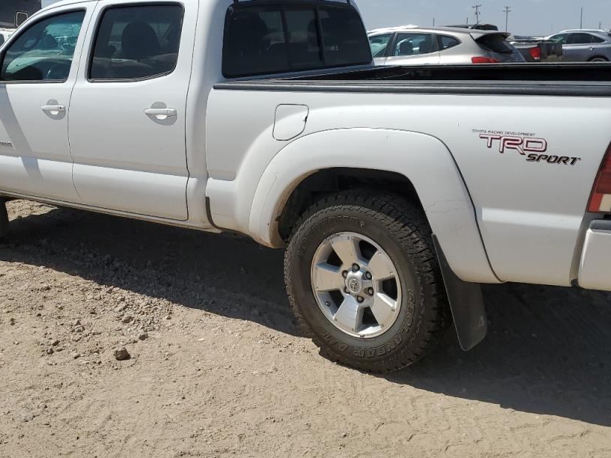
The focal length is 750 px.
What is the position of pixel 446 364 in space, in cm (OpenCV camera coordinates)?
(74, 71, 401)

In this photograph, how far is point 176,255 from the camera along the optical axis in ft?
18.9

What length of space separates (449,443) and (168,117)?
233cm

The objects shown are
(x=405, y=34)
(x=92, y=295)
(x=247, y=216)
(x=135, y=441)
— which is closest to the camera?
(x=135, y=441)

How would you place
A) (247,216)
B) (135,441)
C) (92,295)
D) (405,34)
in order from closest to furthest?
(135,441) < (247,216) < (92,295) < (405,34)

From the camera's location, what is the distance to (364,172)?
372 centimetres

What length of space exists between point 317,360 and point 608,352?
1.58 metres

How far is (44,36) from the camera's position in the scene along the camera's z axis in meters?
5.11

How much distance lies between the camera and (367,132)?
3.53 m

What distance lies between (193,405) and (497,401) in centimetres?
146

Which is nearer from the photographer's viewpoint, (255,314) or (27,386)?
(27,386)

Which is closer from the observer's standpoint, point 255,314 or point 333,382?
point 333,382

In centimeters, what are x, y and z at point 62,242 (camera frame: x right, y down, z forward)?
(-202, 11, 624)

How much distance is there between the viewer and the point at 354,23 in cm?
543

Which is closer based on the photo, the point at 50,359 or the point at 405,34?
the point at 50,359

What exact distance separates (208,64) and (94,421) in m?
2.00

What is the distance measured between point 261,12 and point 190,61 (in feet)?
2.11

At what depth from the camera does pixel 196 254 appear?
5.80 m

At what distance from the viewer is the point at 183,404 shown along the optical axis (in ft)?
12.0

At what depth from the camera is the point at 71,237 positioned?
20.9 ft

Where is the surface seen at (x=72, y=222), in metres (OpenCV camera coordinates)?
(-2.13, -0.06, 6.82)

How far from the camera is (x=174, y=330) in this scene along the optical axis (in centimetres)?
450

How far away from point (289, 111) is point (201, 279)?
1867 millimetres
